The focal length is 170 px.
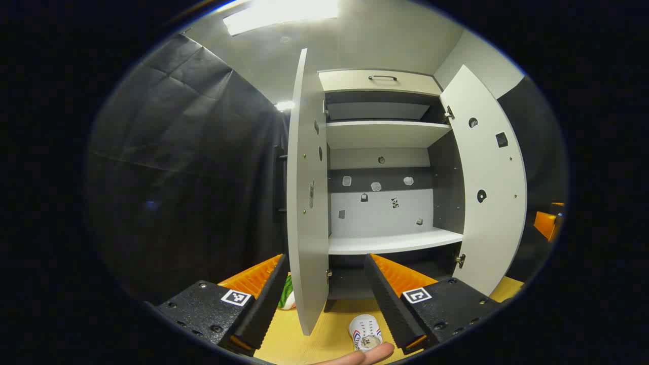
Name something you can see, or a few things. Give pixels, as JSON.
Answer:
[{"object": "yellow floor", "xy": [329, 324]}, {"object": "dark handle", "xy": [383, 77]}]

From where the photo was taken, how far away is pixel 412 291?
0.06 metres
